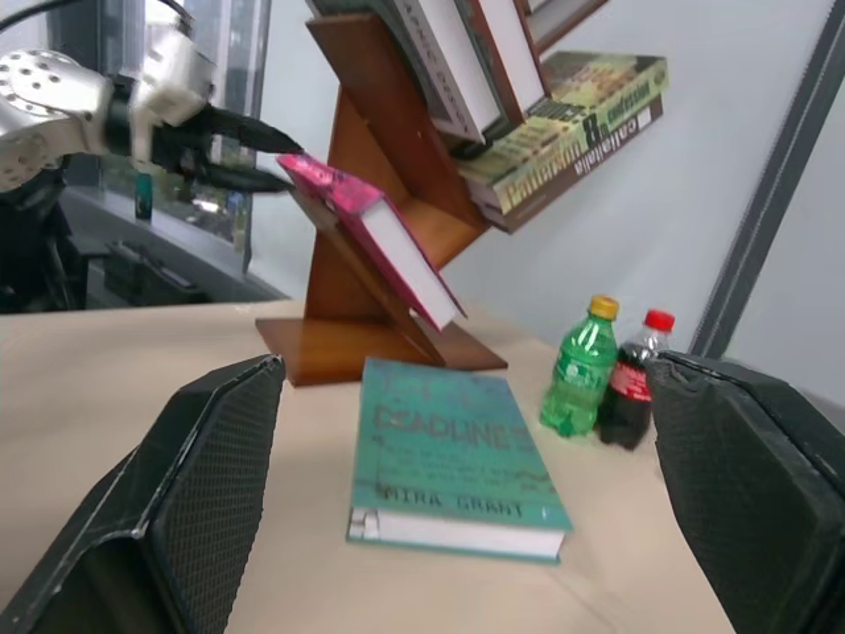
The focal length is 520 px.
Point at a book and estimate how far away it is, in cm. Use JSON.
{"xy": [453, 476], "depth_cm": 40.9}
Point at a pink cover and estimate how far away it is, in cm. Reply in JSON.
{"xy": [341, 192], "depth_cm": 46.6}
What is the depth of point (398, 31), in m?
0.438
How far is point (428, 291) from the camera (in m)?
0.496
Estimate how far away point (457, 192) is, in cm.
57.2
